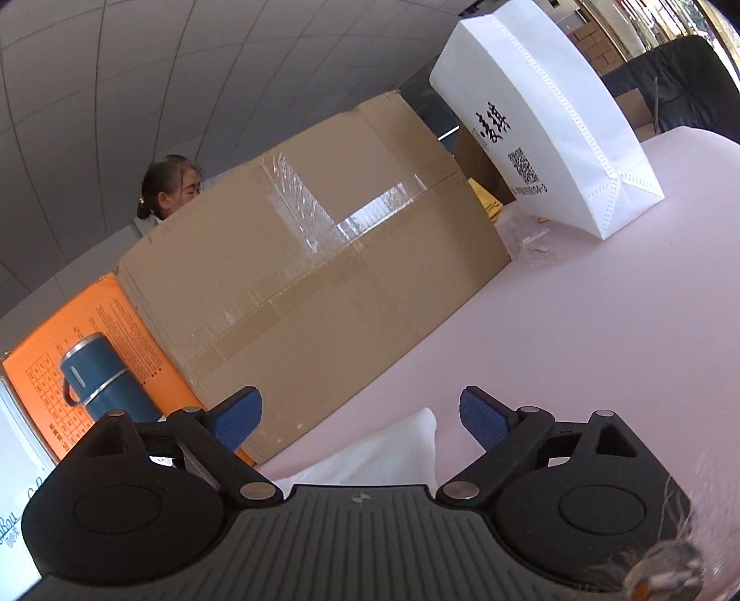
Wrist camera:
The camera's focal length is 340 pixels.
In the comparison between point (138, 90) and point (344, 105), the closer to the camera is point (138, 90).
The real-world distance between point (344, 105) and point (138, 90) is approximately 3.27 m.
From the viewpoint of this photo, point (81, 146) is 1.65 m away.
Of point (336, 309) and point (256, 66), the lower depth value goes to point (336, 309).
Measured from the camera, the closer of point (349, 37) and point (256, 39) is point (256, 39).
